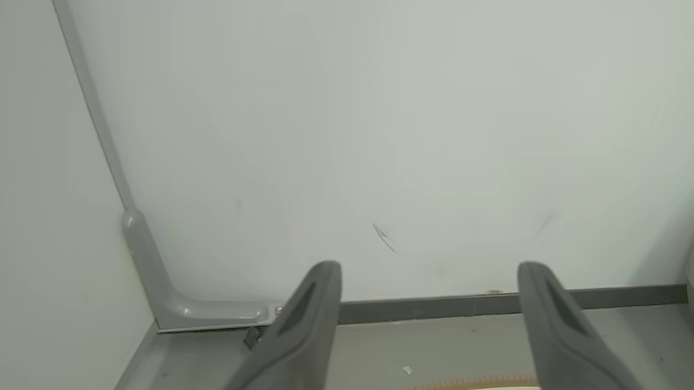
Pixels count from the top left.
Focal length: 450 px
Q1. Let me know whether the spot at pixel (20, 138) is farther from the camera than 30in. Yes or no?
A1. no

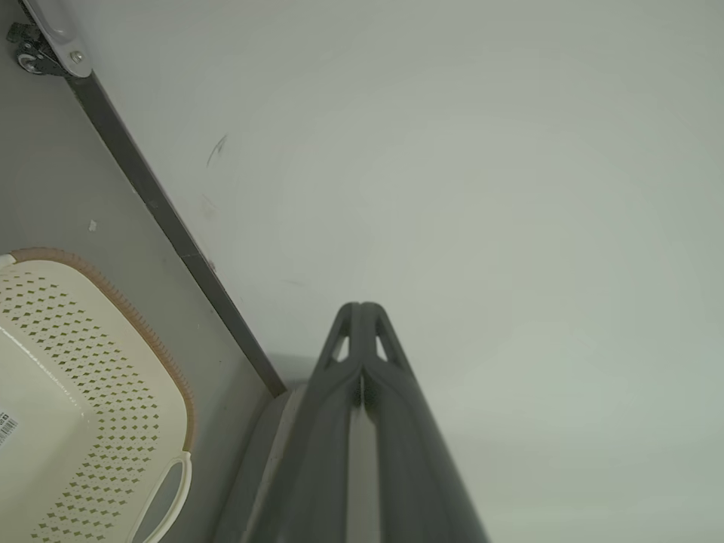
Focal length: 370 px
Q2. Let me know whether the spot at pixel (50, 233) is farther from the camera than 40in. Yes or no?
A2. no

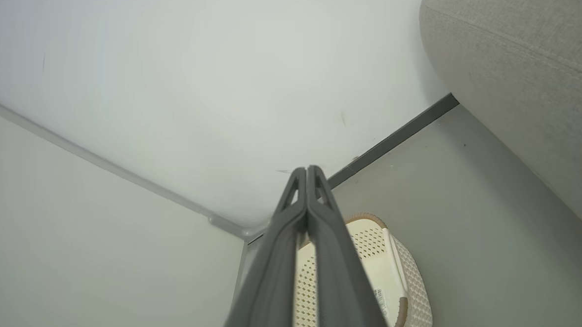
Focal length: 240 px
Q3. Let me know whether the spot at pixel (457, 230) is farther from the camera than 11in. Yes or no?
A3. yes

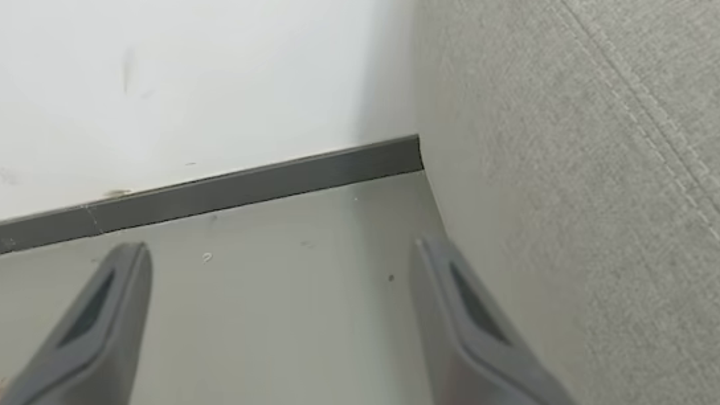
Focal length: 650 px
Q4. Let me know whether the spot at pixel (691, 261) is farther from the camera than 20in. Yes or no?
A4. no

